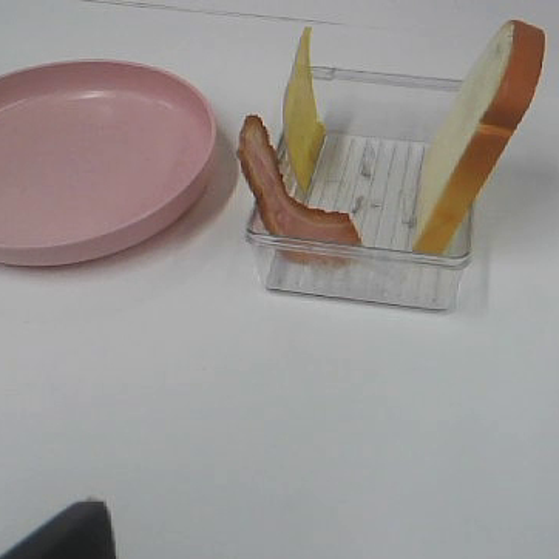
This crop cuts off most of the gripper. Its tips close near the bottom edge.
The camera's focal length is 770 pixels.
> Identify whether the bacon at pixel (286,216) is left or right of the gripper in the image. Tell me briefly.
I'm going with left.
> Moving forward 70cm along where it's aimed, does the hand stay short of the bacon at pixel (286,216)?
No
